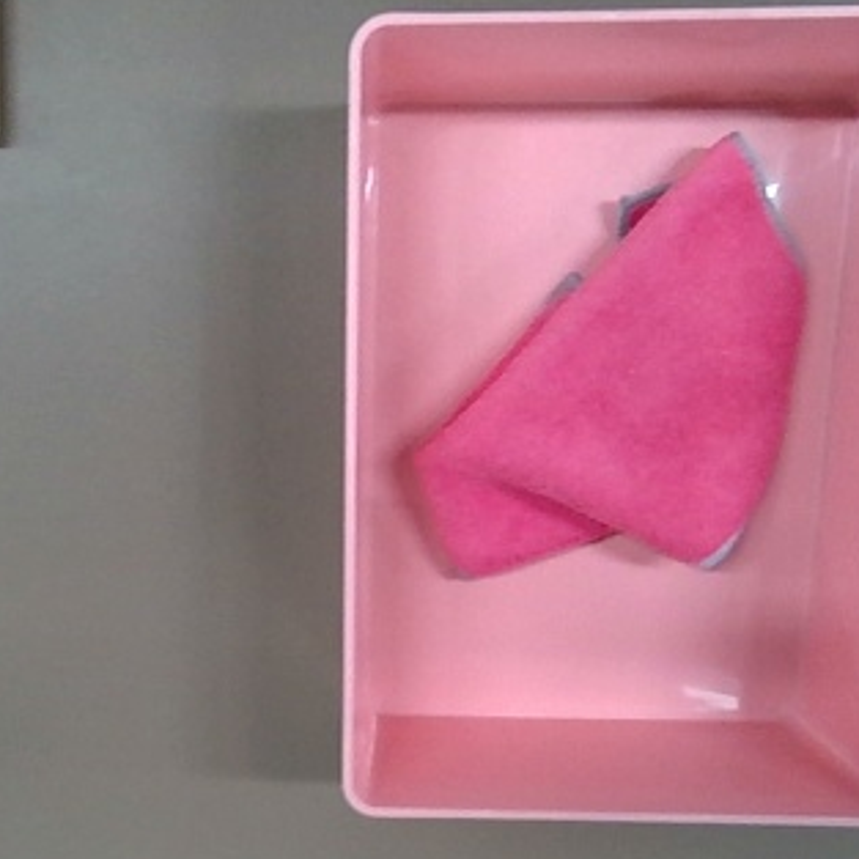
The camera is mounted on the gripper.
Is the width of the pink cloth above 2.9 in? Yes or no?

Yes.

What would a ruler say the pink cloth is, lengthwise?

7.6 in.

